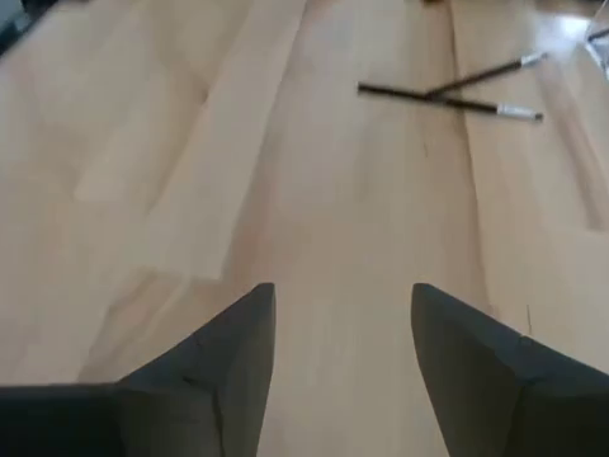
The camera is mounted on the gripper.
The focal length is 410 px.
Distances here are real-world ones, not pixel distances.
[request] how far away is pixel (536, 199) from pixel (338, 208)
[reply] 5.1 inches.
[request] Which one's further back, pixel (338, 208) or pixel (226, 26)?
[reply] Pixel (226, 26).
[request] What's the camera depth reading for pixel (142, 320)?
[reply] 7.6 inches.
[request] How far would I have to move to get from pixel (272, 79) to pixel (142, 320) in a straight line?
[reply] 7.8 inches.
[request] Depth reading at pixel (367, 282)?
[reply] 8.5 inches.
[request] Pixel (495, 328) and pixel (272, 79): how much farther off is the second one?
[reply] 9.0 inches.
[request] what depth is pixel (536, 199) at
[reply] 10.3 inches.
